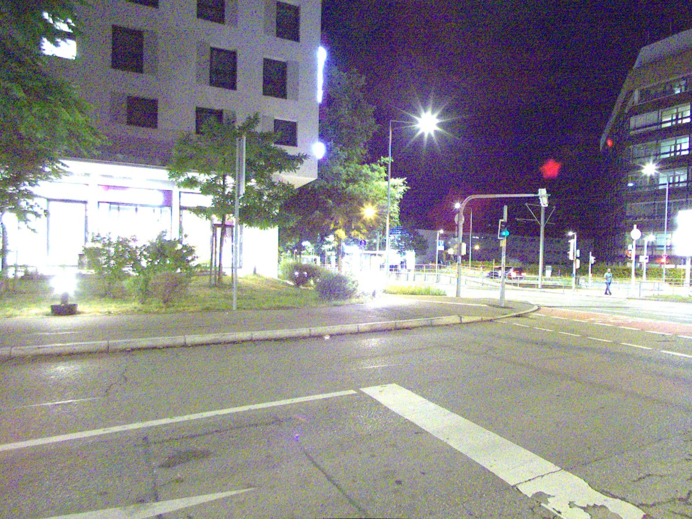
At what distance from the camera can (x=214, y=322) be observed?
7982 millimetres

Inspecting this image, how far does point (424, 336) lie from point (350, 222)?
75.5 feet

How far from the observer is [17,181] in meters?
10.7

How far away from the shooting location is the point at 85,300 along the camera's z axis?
9.67 metres

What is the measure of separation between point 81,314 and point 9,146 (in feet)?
15.4

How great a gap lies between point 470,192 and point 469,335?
15346mm

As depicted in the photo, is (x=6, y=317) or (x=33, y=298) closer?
(x=6, y=317)

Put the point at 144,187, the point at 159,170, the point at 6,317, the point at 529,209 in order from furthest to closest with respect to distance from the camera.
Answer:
1. the point at 529,209
2. the point at 144,187
3. the point at 159,170
4. the point at 6,317

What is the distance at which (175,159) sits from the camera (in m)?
13.9

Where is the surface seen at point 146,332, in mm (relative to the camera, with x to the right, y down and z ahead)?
(-3154, 1116, 6902)

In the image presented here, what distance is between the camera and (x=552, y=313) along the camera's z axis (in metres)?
12.4

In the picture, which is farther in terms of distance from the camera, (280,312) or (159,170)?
(159,170)

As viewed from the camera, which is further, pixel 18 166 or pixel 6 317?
pixel 18 166

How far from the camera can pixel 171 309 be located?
895 cm

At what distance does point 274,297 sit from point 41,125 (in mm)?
6222

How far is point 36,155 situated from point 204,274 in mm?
6786

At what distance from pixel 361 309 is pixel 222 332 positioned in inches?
152

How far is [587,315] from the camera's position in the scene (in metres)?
11.9

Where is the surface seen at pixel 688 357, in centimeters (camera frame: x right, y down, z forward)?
(558, 153, 667)

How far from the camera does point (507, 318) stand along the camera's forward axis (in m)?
11.0

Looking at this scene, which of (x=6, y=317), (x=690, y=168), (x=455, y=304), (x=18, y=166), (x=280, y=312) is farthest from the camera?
(x=690, y=168)

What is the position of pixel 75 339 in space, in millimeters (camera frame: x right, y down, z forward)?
(-3907, 1114, 6333)

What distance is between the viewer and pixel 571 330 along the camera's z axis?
29.9 feet
